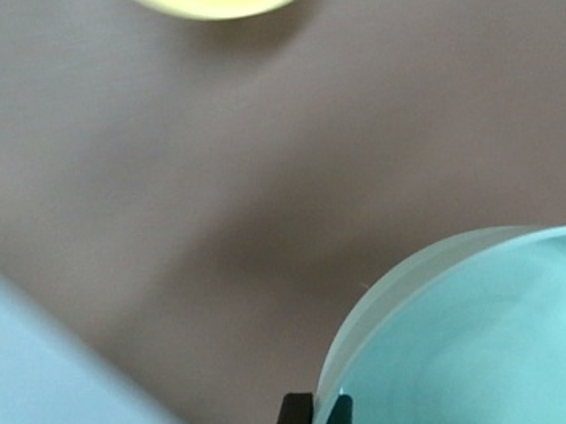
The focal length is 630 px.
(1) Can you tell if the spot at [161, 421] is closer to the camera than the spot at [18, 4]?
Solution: No.
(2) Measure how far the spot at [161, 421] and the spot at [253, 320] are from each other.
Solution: 6.1 centimetres.
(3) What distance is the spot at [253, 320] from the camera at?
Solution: 28.2 centimetres.
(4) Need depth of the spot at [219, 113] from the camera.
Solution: 25.6 centimetres.
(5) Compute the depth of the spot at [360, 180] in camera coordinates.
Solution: 26.9 centimetres.
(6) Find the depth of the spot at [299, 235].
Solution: 27.4 centimetres.
